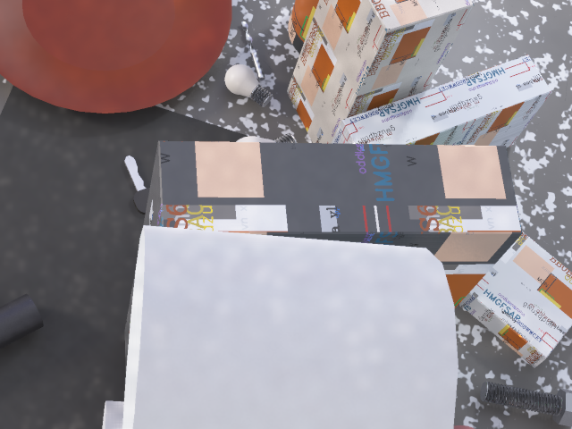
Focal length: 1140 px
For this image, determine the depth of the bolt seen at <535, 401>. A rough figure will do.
Roughly 86 centimetres.
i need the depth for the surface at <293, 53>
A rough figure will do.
Roughly 98 centimetres.
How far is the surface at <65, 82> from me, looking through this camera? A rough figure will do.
The depth is 91 centimetres.
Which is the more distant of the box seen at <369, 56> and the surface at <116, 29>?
The farther one is the surface at <116, 29>.
